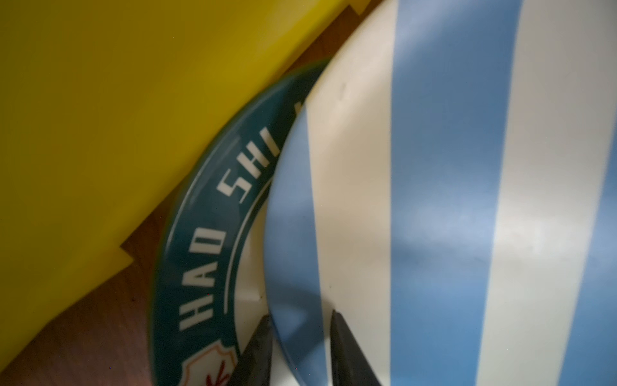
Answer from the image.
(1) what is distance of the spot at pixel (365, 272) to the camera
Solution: Roughly 102 mm
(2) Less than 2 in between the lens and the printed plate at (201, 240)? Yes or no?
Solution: No
